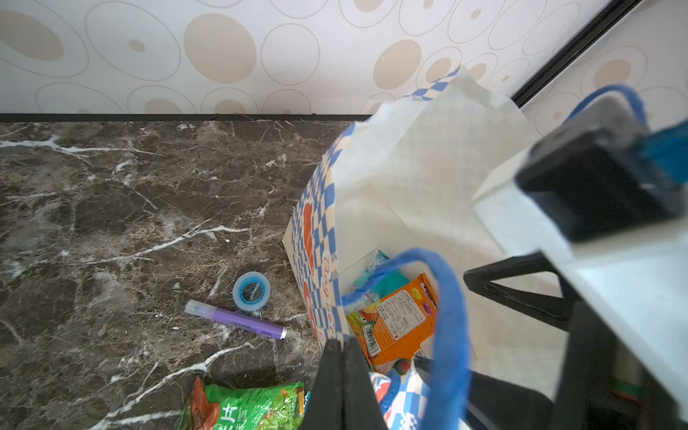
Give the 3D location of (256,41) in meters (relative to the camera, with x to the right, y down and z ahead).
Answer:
(-0.136, -0.261, 0.385)

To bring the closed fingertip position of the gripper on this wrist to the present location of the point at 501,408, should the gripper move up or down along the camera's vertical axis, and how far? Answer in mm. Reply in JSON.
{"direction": "down", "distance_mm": 24}

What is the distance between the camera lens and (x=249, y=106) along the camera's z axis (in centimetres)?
48.0

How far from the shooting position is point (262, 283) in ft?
1.110

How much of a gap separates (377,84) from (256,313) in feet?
1.595

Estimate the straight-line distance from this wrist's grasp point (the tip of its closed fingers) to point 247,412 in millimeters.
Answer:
254

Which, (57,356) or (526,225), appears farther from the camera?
(57,356)

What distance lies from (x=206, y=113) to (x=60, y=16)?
0.635 feet

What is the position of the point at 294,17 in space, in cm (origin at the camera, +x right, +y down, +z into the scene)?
(-7.2, -28.6, 37.2)

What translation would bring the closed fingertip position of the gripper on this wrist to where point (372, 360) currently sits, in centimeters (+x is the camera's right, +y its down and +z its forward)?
(4.0, 12.5, 21.2)

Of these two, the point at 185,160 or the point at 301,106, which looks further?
the point at 301,106

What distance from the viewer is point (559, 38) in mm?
552

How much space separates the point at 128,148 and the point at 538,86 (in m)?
0.931

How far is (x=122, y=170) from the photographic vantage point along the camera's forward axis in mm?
361

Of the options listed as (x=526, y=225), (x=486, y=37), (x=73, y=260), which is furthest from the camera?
(x=486, y=37)

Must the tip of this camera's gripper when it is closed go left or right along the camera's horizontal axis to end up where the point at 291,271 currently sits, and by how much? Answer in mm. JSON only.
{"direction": "left", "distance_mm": 78}

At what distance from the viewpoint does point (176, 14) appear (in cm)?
32.5

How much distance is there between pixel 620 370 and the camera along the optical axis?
86 millimetres

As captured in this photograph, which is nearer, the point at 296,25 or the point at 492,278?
the point at 492,278

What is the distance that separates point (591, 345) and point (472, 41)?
58.6 cm

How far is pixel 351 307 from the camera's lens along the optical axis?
359mm

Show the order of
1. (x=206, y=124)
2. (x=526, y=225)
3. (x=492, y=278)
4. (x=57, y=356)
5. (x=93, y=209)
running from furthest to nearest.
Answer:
(x=206, y=124) > (x=93, y=209) > (x=57, y=356) > (x=492, y=278) > (x=526, y=225)

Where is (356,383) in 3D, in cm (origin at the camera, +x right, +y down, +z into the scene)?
(0.4, 4.6, 7.0)

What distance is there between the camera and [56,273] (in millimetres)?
294

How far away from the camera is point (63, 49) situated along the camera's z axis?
0.322 metres

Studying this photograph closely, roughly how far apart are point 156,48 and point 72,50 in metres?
0.098

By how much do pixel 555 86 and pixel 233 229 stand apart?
0.838 metres
